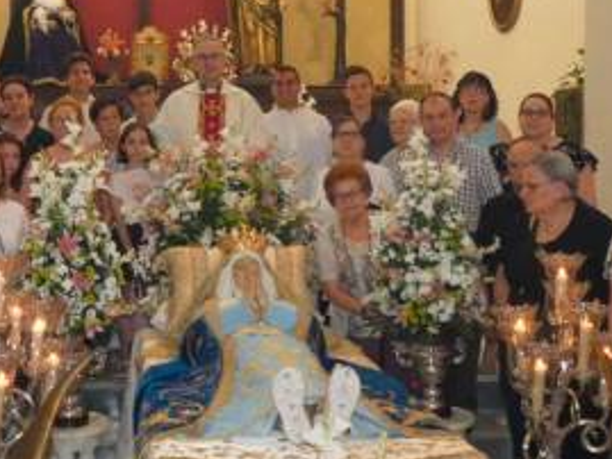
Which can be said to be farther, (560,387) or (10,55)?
(10,55)

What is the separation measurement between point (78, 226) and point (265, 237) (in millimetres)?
839

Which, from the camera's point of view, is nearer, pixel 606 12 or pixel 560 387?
pixel 560 387

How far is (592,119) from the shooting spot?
9875 millimetres

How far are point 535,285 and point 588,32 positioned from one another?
4.24 m

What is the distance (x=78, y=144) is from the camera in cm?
725

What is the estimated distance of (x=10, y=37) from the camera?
14162 millimetres

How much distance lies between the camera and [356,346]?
6639 mm

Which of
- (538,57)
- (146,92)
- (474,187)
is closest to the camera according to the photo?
(474,187)

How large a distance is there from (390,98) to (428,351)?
7.67 m

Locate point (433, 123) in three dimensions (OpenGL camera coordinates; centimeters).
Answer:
(68, 57, -773)

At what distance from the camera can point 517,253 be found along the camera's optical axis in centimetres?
625

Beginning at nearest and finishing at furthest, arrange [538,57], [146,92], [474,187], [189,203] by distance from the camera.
[189,203], [474,187], [146,92], [538,57]

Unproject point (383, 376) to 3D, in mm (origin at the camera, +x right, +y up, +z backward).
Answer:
(296, -567, -5595)

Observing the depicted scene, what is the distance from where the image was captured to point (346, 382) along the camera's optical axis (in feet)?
11.7

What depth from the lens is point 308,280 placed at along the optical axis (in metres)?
6.54

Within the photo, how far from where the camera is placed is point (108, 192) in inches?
275

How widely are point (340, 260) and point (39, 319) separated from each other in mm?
2452

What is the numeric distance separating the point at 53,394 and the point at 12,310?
30.0 inches

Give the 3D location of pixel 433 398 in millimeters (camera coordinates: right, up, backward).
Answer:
(534, -714, -6116)

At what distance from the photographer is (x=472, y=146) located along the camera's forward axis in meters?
8.33

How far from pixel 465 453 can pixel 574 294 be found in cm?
78

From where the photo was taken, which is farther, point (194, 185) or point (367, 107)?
point (367, 107)
